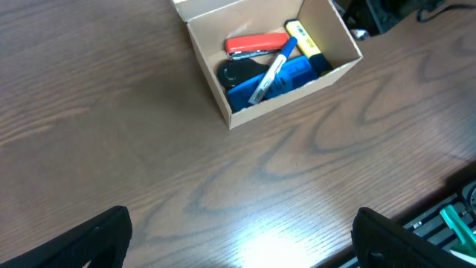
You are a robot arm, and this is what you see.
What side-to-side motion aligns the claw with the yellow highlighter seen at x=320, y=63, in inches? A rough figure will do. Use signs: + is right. 5
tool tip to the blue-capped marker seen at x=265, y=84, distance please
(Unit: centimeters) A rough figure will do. 30
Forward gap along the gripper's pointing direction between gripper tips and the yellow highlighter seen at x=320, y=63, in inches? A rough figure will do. 13
